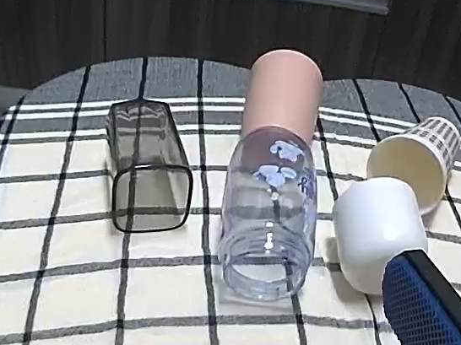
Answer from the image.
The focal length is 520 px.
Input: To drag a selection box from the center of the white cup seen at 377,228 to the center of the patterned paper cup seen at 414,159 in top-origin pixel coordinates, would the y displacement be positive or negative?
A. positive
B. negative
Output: B. negative
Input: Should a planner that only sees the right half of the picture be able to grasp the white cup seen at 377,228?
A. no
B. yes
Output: B. yes
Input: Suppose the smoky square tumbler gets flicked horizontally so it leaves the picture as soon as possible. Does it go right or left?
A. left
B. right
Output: A. left
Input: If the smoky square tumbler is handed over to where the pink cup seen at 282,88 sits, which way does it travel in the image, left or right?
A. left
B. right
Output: B. right
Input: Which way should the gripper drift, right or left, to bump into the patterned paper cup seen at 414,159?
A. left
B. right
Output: B. right
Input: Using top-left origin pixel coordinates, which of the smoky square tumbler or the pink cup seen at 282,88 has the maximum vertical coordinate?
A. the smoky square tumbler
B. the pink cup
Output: A. the smoky square tumbler
